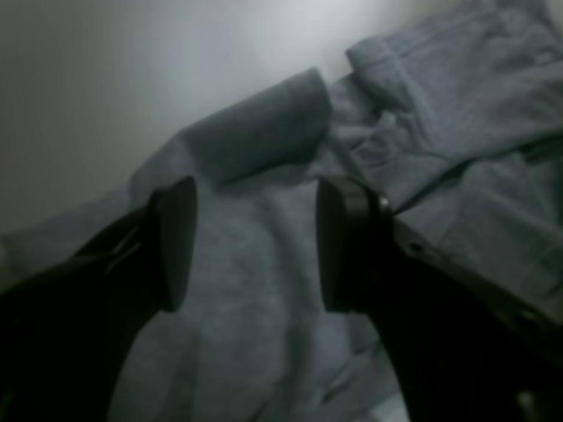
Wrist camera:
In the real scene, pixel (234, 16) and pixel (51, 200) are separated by 0.186 m, point to point.
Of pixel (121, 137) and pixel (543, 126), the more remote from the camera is pixel (543, 126).
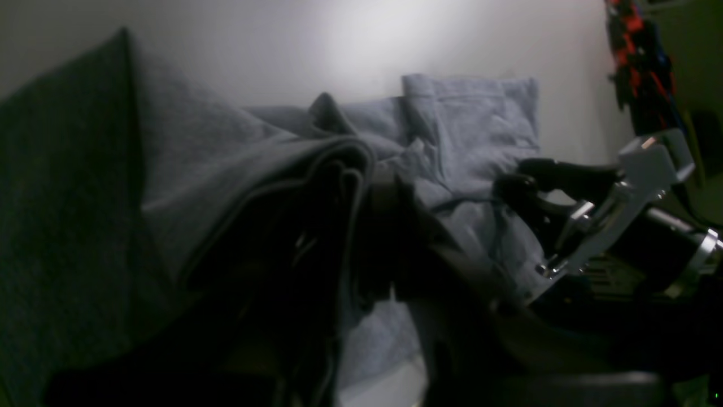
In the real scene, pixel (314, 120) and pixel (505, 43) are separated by 0.304 m, point to point.
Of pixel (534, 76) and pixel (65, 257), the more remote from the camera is pixel (534, 76).
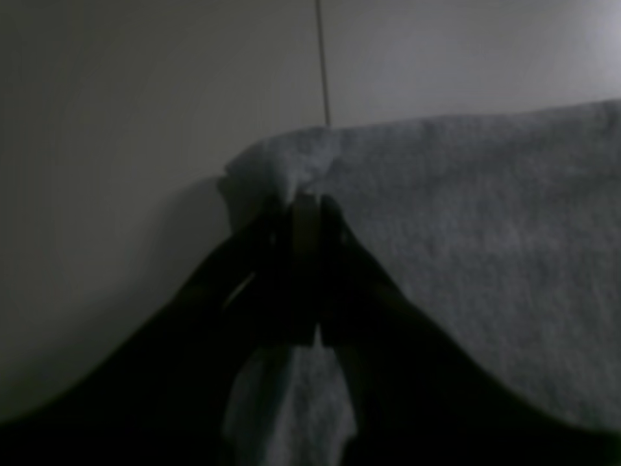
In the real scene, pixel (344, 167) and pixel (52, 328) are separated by 0.104 m, point to point.
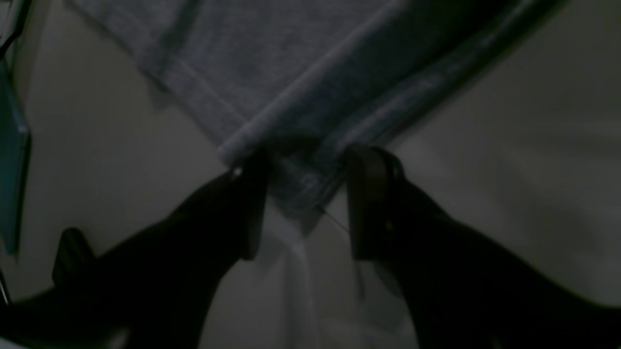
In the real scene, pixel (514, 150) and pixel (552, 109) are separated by 0.019 m, point to point.
